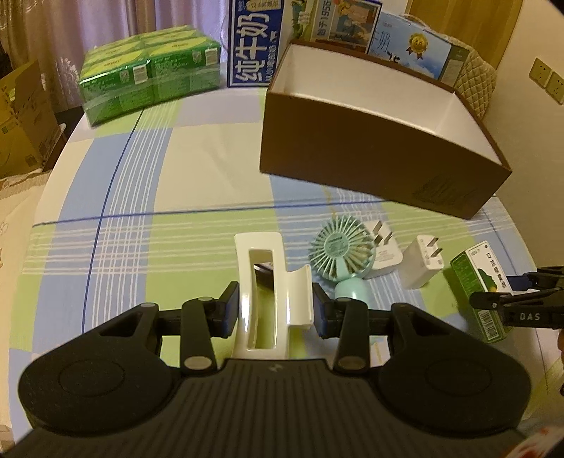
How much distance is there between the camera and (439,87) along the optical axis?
0.389 meters

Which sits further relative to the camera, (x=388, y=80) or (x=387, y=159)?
(x=388, y=80)

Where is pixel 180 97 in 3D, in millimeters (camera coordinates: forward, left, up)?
(436, 181, 242)

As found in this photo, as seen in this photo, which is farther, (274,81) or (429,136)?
(274,81)

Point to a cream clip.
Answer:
(264, 289)

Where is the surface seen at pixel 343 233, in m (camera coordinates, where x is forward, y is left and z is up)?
(0.240, -0.063, -0.008)

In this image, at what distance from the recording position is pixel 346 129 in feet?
0.866

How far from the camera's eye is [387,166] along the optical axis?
0.965 feet

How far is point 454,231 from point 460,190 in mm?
65

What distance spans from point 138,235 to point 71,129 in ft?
4.154

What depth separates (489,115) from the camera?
0.703m

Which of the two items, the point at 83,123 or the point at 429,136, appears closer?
the point at 429,136

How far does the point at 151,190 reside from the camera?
1.005ft

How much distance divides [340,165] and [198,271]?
20.3 centimetres

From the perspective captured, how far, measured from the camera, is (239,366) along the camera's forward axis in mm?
60

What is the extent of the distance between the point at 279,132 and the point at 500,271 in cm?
31.0

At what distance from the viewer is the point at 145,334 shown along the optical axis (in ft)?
0.234

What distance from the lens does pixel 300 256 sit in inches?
10.95
